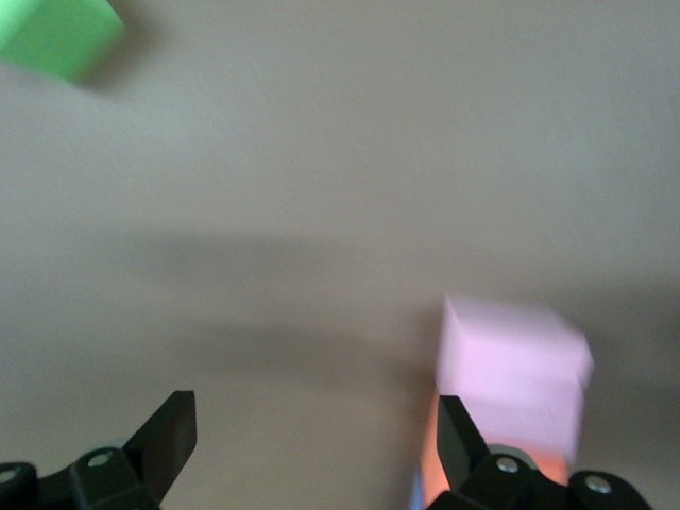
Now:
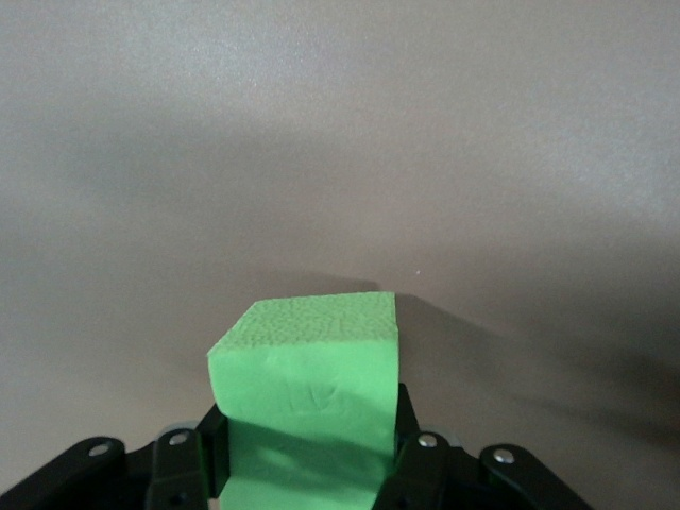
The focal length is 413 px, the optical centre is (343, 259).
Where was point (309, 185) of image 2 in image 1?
[68, 125]
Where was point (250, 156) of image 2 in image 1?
[30, 117]
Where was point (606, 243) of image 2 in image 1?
[237, 114]
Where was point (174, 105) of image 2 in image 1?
out of view
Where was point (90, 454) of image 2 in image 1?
on the gripper
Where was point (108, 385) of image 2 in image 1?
out of view
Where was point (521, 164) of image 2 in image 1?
[177, 80]
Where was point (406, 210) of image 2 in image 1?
[124, 126]
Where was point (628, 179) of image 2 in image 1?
[235, 72]
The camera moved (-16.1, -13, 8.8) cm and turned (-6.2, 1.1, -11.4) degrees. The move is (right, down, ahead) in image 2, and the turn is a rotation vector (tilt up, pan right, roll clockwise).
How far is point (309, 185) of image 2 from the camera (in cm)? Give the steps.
In image 1: (68, 125)
Lens distortion: small
Without the rotation = (68, 125) rotated by (6.2, -1.1, 11.4) degrees = (81, 15)
Disparity in x = 81 - 309 = -228 px
Pixels from centre = 81 - 343 = -262 px
Depth = (focal length × move right - pixels from centre × move ahead) / disparity = (413 × (-16.1) - (-262) × 8.8) / (-228) = (-6649.3 - (-2305.6)) / (-228) = -4343.7 / (-228) = 19.1 cm
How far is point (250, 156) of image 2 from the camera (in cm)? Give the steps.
In image 1: (30, 117)
Lens distortion: small
Without the rotation = (30, 117) rotated by (6.2, -1.1, 11.4) degrees = (41, -3)
Disparity in x = 41 - 250 = -209 px
Pixels from centre = 41 - 343 = -302 px
Depth = (focal length × move right - pixels from centre × move ahead) / disparity = (413 × (-16.1) - (-302) × 8.8) / (-209) = (-6649.3 - (-2657.6)) / (-209) = -3991.7 / (-209) = 19.1 cm
